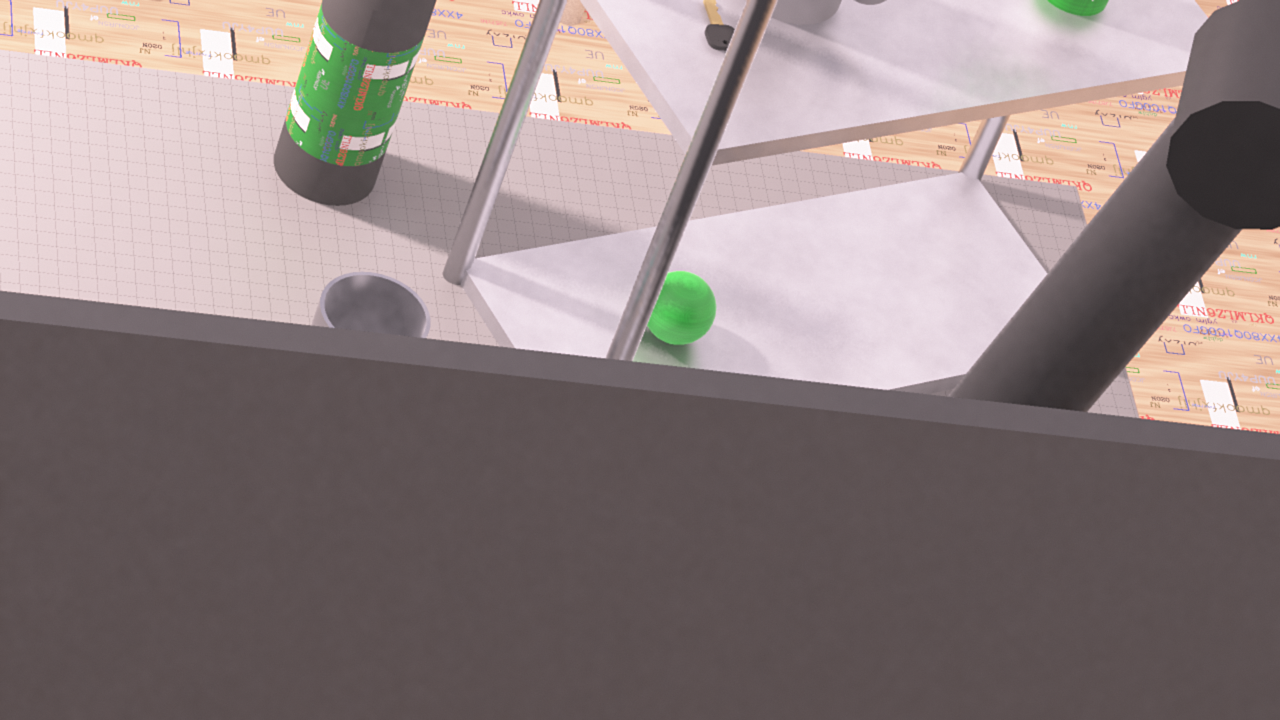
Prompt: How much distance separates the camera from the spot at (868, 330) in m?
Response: The depth is 3.37 m.

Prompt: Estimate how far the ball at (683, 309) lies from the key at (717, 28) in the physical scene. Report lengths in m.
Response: That's roughly 0.25 m.

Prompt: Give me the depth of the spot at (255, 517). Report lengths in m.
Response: Looks like 2.43 m.

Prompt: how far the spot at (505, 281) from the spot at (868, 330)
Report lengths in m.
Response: About 0.27 m.

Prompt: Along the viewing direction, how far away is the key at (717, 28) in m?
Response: Looks like 3.09 m.

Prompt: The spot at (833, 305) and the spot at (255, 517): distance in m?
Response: About 1.02 m, straight-line.

